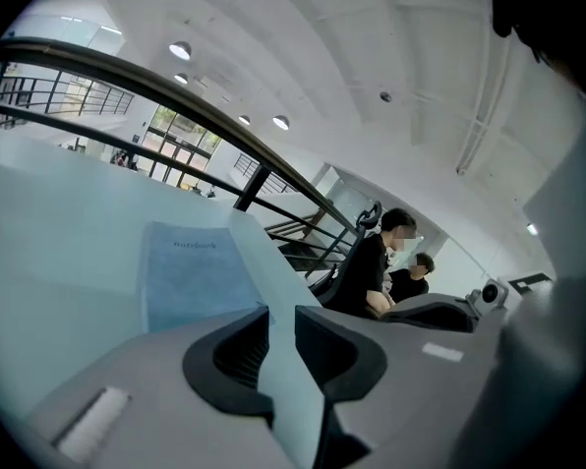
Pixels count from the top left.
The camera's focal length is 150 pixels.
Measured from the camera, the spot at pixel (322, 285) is 98.8 centimeters away.
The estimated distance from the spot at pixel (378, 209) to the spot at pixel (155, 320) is 103.5 centimeters.
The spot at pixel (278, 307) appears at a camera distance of 25.5 centimeters.
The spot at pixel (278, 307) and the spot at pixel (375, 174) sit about 384.9 centimeters from each other.
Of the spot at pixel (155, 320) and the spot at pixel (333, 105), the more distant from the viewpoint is the spot at pixel (333, 105).
